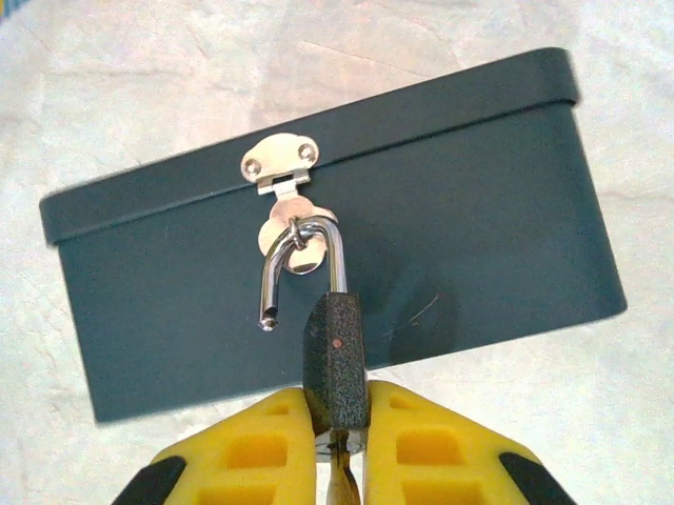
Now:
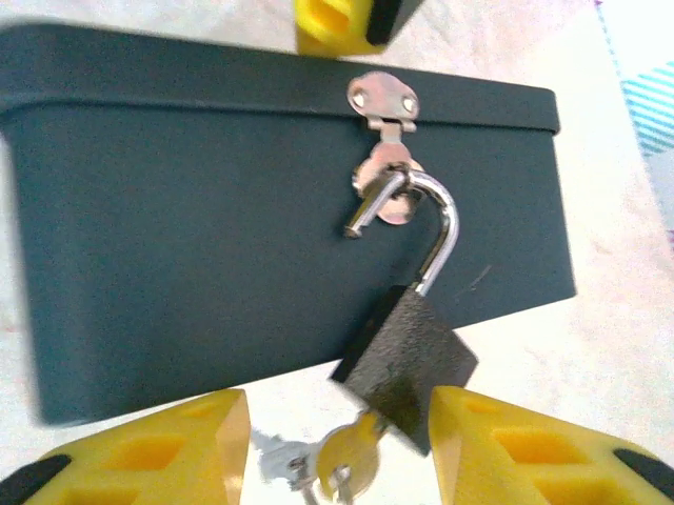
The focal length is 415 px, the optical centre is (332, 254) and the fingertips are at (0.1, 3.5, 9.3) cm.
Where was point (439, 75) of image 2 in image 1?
[352, 105]
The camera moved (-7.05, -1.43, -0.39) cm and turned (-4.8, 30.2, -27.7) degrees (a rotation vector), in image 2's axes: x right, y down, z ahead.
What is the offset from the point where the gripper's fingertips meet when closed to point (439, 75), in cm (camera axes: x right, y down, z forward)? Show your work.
Match in image 1: (352, 105)
Lens distortion: small
With the camera's turn undone = (352, 105) rotated by (4.8, -30.2, 27.7) degrees = (212, 26)
Parallax in x = 212 - 439 = -227 px
Pixels from centre = 212 - 332 = -120 px
Depth = (focal length × move right - pixels from centre × move ahead) / parallax = (415 × (-7.05) - (-120) × (-0.39)) / (-227) = (-2925.75 - 46.8) / (-227) = -2972.55 / (-227) = 13.1 cm
Right of the camera = (x - centre x) × depth / focal length = (439 - 332) × 13.1 / 415 = 3.4 cm
Down from the camera = (y - centre y) × depth / focal length = (75 - 254) × 13.1 / 415 = -5.7 cm
Offset = (right, down, depth) - fingertips = (3.4, -5.7, 13.1) - (0.1, 3.5, 9.3) = (3.3, -9.2, 3.8) cm
Between the fingers? no
